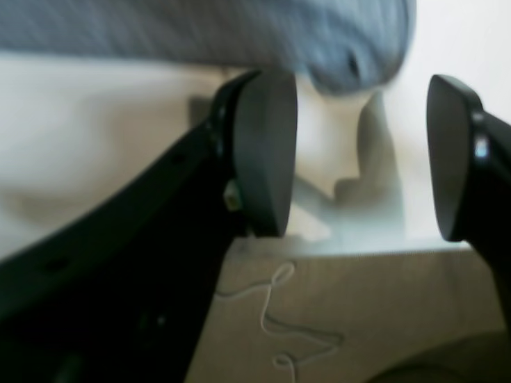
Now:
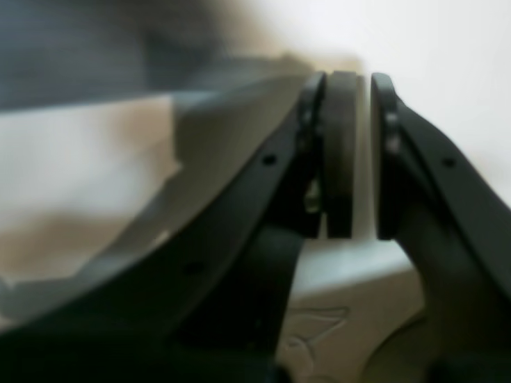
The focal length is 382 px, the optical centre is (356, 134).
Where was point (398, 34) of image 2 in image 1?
out of view
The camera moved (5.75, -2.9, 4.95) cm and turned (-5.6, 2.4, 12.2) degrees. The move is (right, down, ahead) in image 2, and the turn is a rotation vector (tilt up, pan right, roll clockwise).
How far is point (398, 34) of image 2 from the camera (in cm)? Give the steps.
In image 1: out of view, so can't triangulate
Depth by eye ≈ 13.0 cm
